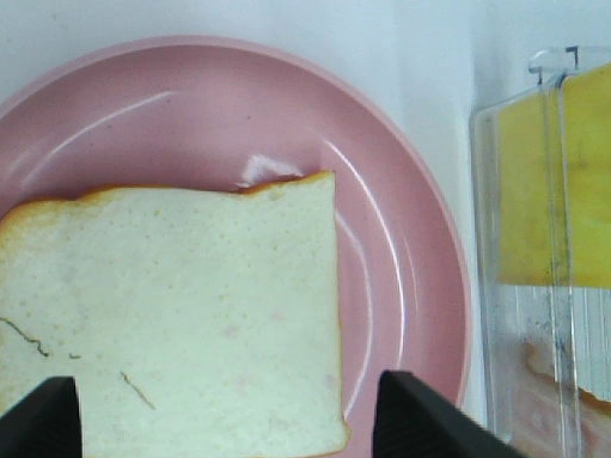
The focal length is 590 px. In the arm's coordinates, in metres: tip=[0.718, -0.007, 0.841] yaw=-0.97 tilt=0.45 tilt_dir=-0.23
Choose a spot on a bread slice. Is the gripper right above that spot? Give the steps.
Bread slice: at (184, 304)
Spot straight below the gripper: (138, 339)
Error right in the image ≈ 0.017 m
Error up in the image ≈ 0.012 m
Image right, in the arm's axes = (cos(yaw), sin(yaw)) = (cos(-0.97), sin(-0.97)) = (0.565, -0.825)
Image up, in the arm's axes = (-sin(yaw), cos(yaw)) = (0.825, 0.565)
Move = error right × image right + error up × image up = 0.017 × (0.565, -0.825) + 0.012 × (0.825, 0.565) = (0.020, -0.007) m
Goal = tip + move = (0.718, -0.007) + (0.020, -0.007) = (0.738, -0.014) m
Length of the move = √(0.020² + (-0.007)²) = 0.021 m
Lined up (within 0.02 m)? 0.021 ≥ 0.02, so no
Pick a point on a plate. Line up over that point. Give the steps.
Plate: at (189, 113)
Spot straight below the gripper: (138, 339)
Error right in the image ≈ 0.023 m
Error up in the image ≈ 0.080 m
Image right, in the arm's axes = (cos(yaw), sin(yaw)) = (cos(-0.97), sin(-0.97)) = (0.565, -0.825)
Image up, in the arm's axes = (-sin(yaw), cos(yaw)) = (0.825, 0.565)
Move = error right × image right + error up × image up = 0.023 × (0.565, -0.825) + 0.080 × (0.825, 0.565) = (0.079, 0.026) m
Goal = tip + move = (0.718, -0.007) + (0.079, 0.026) = (0.797, 0.019) m
Length of the move = √(0.079² + 0.026²) = 0.083 m
Lined up to begin with (within 0.02 m)? 0.083 ≥ 0.02, so no
